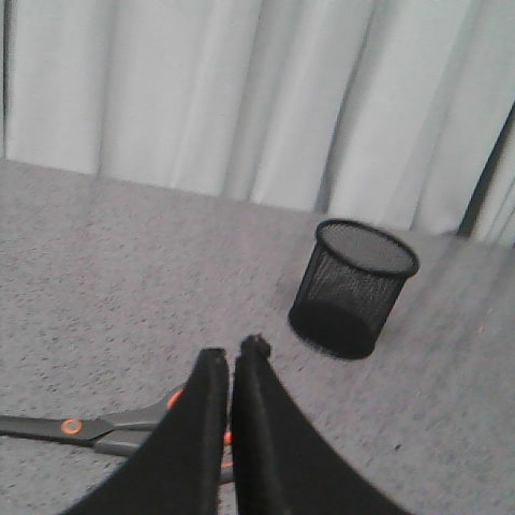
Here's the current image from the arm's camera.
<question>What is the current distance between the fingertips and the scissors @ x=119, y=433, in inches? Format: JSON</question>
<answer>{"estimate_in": 9}</answer>
